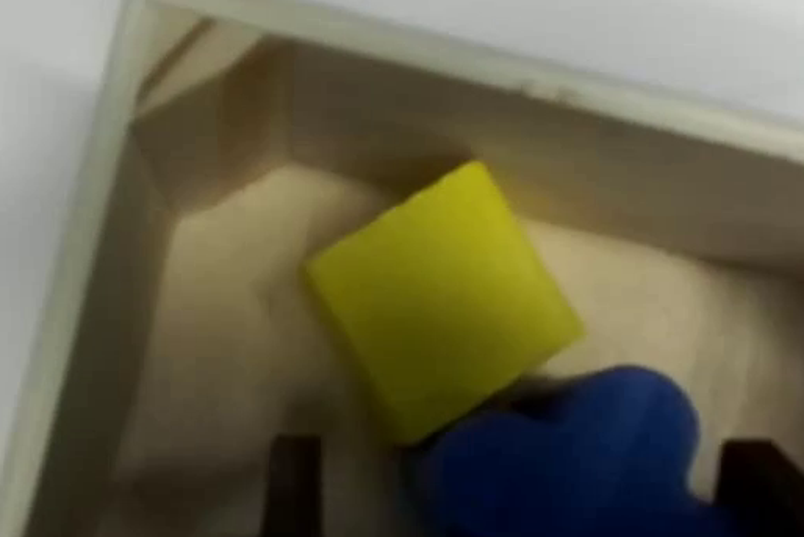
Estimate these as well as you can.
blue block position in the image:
[571, 511]
